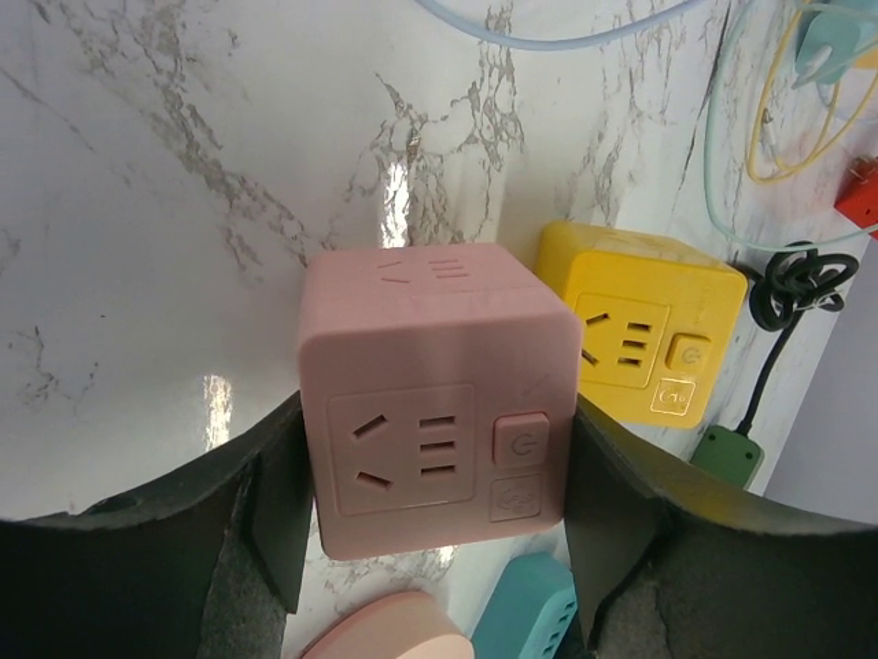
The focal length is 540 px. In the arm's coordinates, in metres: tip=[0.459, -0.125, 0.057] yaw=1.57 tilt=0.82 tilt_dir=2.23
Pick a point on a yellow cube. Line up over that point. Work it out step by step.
Yellow cube: pixel (645, 323)
Where the gripper would land: (440, 398)
Offset right in the picture ≈ 0.073 m
Offset up in the picture ≈ 0.008 m
Picture right, in the arm's axes = (cos(yaw), sin(yaw)) = (cos(1.57), sin(1.57)) = (0.001, 1.000)
Picture up, in the arm's axes = (-sin(yaw), cos(yaw)) = (-1.000, 0.001)
Move = offset right × picture right + offset up × picture up = 0.073 × (0.001, 1.000) + 0.008 × (-1.000, 0.001) = (-0.008, 0.073) m
Goal = tip + move = (0.459, -0.125) + (-0.008, 0.073) = (0.451, -0.052) m
Length of the move = √((-0.008)² + 0.073²) = 0.073 m
Lined up to begin with (within 0.02 m)? 0.073 ≥ 0.02, so no
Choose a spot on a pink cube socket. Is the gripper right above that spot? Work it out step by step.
Pink cube socket: pixel (432, 413)
Where the gripper would land: (440, 398)
Offset right in the picture ≈ -0.024 m
Offset up in the picture ≈ 0.017 m, after correcting for the viewing angle (in raw pixels, the point is below the landing spot)
Picture right, in the arm's axes = (cos(yaw), sin(yaw)) = (cos(1.57), sin(1.57)) = (0.001, 1.000)
Picture up, in the arm's axes = (-sin(yaw), cos(yaw)) = (-1.000, 0.001)
Move = offset right × picture right + offset up × picture up = -0.024 × (0.001, 1.000) + 0.017 × (-1.000, 0.001) = (-0.017, -0.024) m
Goal = tip + move = (0.459, -0.125) + (-0.017, -0.024) = (0.442, -0.149) m
Length of the move = √((-0.017)² + (-0.024)²) = 0.029 m
Lined up (within 0.02 m)? 0.029 ≥ 0.02, so no
